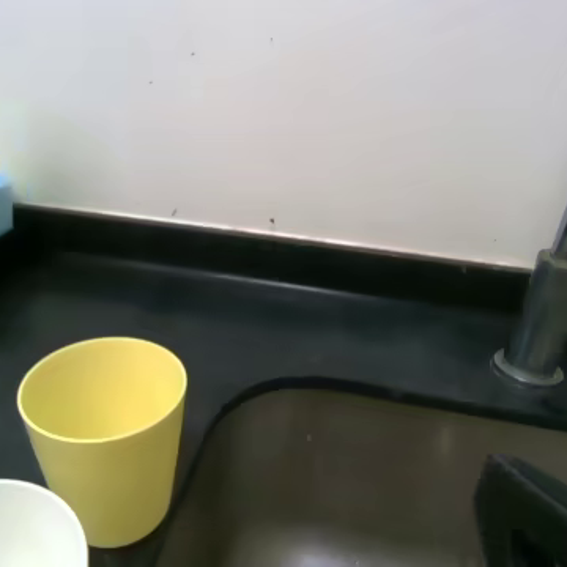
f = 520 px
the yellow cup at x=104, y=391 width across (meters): 0.067
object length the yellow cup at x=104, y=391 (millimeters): 101
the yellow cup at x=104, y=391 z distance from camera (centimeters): 28.4
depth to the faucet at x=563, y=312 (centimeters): 35.3
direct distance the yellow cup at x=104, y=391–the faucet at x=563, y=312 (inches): 12.2
